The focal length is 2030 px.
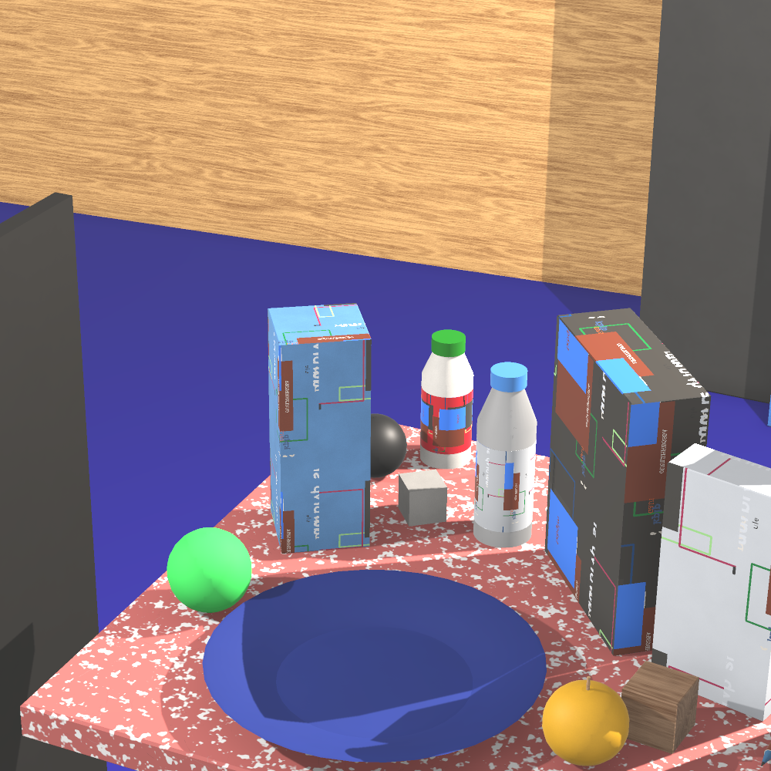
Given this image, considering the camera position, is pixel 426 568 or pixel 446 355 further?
pixel 446 355

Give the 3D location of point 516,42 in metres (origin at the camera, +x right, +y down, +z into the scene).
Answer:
(0.257, -0.670, 3.969)

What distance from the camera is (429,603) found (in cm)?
159.2

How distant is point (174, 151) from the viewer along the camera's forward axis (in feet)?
14.22

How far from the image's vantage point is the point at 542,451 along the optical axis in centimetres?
349.2

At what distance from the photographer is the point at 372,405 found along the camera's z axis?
364.2 cm

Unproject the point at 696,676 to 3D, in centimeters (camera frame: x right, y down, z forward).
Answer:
(22.3, 20.9, 145.5)

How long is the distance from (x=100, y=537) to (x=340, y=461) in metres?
1.62

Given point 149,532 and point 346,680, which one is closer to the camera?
point 346,680

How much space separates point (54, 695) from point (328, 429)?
312 mm

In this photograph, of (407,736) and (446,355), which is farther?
(446,355)

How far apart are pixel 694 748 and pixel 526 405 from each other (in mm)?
337

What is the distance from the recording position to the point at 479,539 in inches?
67.13

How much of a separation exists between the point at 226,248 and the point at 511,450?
2708 millimetres

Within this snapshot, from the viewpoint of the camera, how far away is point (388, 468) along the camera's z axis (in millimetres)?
1782

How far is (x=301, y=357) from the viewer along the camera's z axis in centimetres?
160.9

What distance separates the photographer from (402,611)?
1589mm
